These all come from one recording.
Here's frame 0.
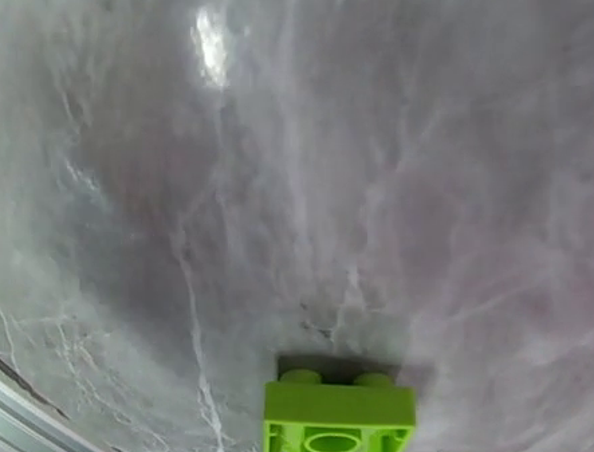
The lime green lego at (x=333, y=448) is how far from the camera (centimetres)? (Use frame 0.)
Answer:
The lime green lego at (x=333, y=448) sits 12.3 cm from the camera.
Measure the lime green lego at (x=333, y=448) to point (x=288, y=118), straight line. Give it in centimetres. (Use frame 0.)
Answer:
Taking depth into account, the lime green lego at (x=333, y=448) and point (x=288, y=118) are 8.2 cm apart.
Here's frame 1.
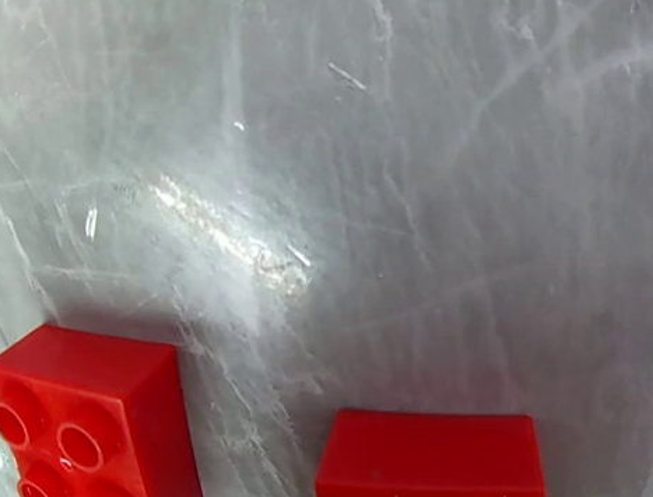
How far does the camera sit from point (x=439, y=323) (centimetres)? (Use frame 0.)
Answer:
The estimated depth of point (x=439, y=323) from the camera is 10.7 cm.
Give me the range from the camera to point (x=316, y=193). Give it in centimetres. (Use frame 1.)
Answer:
From where the picture was taken, point (x=316, y=193) is about 8.5 cm away.
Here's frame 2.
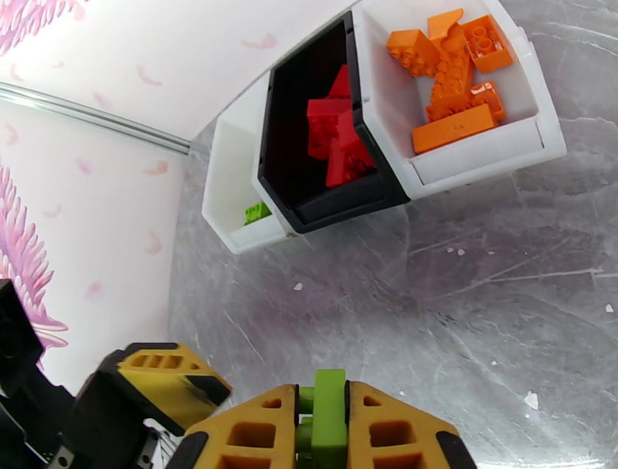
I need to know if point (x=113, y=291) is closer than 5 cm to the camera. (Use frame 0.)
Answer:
No
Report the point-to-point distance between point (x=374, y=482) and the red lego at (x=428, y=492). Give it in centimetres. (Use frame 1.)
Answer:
A string stretched from point (x=374, y=482) to the red lego at (x=428, y=492) would measure 0.7 cm.
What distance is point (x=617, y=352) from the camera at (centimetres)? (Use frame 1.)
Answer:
The range from the camera to point (x=617, y=352) is 8.2 cm.
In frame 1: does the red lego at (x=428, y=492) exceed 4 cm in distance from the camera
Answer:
Yes
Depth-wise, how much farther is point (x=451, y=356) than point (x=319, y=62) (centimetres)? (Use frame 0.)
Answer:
Along the optical axis, point (x=451, y=356) is offset behind point (x=319, y=62) by 4.7 cm.
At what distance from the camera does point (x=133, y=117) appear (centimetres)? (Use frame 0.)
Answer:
The depth at point (x=133, y=117) is 7.6 cm.
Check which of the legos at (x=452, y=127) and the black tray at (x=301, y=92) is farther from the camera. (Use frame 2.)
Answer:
Between the black tray at (x=301, y=92) and the legos at (x=452, y=127), the one that lies farther from the camera is the black tray.
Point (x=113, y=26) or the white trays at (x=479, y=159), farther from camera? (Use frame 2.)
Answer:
Measured from the camera, the farther of point (x=113, y=26) and the white trays at (x=479, y=159) is point (x=113, y=26).
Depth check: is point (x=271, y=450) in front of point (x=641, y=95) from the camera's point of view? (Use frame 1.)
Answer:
No
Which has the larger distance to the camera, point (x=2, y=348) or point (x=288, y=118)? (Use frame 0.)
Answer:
Of point (x=2, y=348) and point (x=288, y=118), the more remote from the camera is point (x=2, y=348).
